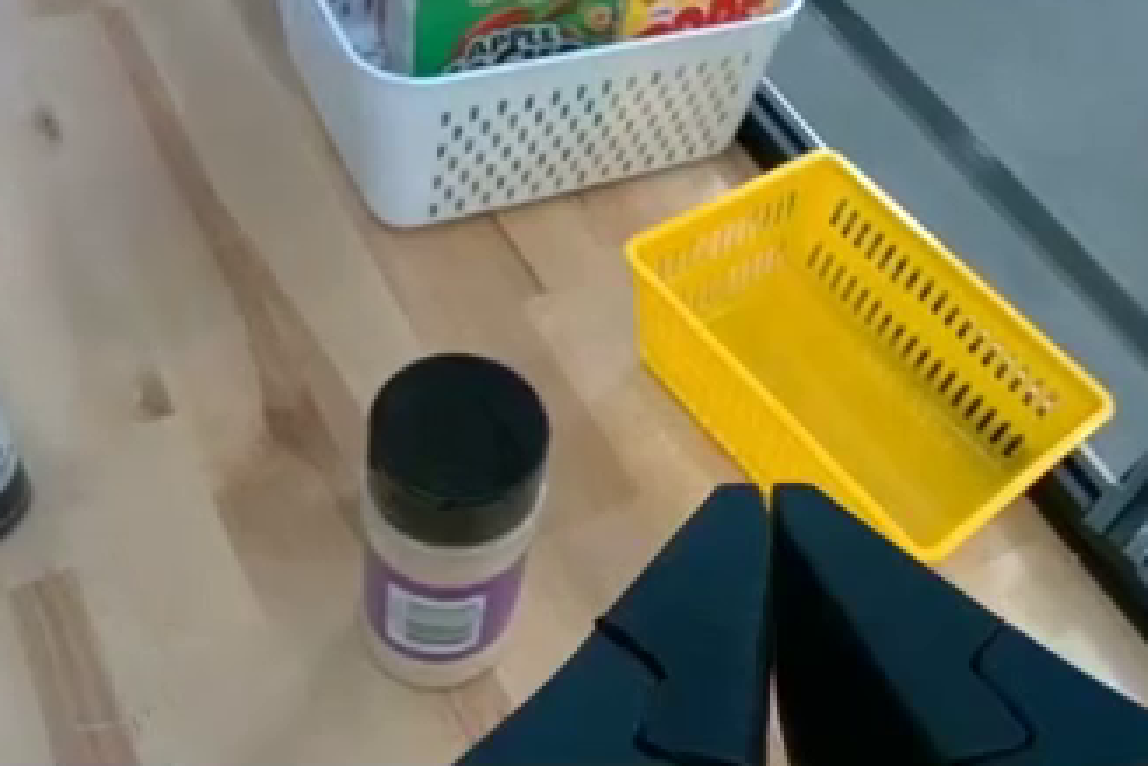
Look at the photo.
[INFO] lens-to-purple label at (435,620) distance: 31.8 centimeters.
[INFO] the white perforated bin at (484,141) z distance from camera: 42.5 centimeters.
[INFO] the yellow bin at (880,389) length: 16.1 centimeters.
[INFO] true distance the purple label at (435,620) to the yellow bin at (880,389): 21.0 centimeters.
